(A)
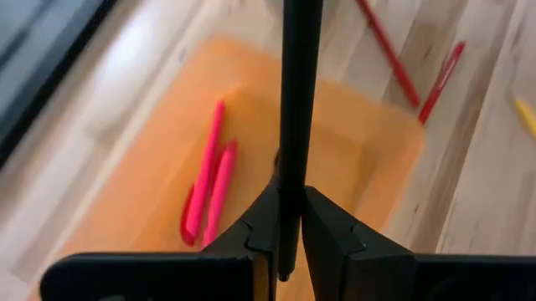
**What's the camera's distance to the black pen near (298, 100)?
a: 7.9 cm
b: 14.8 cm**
a

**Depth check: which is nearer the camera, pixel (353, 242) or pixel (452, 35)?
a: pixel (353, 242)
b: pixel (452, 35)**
a

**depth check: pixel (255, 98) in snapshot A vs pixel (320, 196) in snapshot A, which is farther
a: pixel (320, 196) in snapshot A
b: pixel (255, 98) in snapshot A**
b

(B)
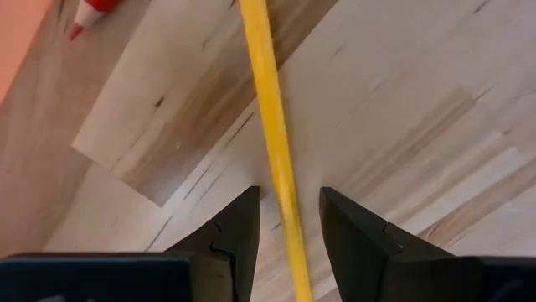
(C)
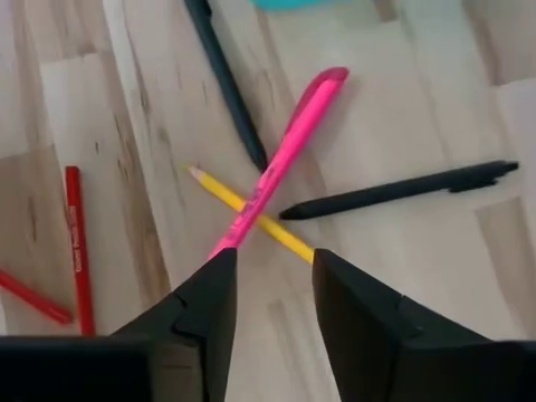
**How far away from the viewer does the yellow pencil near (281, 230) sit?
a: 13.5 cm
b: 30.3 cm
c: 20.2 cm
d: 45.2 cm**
c

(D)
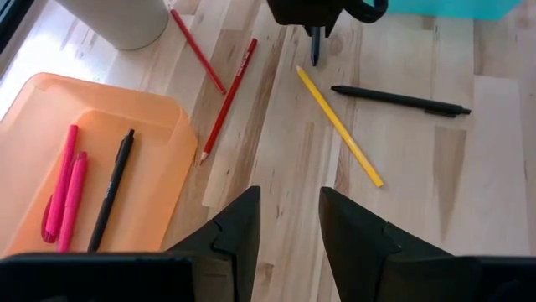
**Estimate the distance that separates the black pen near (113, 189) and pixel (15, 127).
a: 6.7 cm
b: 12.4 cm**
b

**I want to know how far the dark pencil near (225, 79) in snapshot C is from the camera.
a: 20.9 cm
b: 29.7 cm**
a

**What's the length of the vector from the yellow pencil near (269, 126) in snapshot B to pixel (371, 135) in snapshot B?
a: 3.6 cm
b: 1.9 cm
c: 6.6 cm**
a

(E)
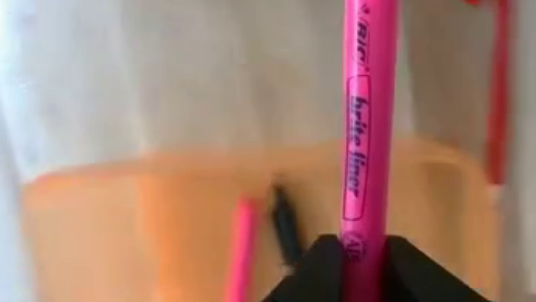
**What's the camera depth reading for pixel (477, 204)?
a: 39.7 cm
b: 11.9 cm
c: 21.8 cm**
c

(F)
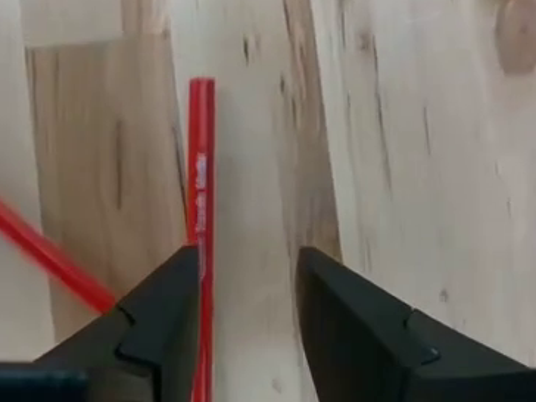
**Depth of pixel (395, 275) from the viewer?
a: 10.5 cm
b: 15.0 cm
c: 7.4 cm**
b

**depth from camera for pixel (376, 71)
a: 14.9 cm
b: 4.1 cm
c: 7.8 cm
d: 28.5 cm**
a

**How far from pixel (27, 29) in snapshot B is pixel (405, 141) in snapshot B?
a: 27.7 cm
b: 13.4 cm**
b

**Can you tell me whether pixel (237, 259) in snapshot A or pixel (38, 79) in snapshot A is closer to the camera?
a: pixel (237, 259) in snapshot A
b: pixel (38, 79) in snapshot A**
a

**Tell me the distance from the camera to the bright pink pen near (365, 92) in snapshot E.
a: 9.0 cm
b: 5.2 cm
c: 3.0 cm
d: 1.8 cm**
a

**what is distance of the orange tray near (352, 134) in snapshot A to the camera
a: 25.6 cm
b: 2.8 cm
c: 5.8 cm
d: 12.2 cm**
a

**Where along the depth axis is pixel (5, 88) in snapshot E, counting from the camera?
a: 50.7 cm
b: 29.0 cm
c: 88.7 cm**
b

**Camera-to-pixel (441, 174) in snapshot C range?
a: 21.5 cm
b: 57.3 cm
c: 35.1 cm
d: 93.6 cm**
a

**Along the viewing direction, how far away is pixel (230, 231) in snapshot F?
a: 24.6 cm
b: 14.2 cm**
b

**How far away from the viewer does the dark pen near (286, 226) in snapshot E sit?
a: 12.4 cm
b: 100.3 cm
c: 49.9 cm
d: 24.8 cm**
d

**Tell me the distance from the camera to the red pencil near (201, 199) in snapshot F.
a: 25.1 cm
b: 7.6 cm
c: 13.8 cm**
c

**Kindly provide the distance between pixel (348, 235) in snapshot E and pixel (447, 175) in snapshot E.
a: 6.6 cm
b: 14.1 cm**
b

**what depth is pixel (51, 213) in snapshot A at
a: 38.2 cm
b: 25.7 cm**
b

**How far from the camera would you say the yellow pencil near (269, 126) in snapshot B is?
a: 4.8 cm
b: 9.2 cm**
b

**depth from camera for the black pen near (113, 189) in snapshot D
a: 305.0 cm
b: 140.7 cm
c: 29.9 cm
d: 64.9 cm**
c

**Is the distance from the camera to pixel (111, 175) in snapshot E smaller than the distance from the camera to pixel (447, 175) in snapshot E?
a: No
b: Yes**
a

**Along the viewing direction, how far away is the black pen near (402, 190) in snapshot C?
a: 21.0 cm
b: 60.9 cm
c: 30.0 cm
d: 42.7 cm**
a

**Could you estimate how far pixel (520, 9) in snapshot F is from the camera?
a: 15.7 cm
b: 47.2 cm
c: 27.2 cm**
a

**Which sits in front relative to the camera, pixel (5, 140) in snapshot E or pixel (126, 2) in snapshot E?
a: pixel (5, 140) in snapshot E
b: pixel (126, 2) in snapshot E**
b

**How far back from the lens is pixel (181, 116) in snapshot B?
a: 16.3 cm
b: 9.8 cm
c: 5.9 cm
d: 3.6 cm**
b

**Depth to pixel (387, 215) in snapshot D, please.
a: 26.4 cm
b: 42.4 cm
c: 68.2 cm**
a

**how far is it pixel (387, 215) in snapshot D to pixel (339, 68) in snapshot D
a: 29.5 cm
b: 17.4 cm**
b

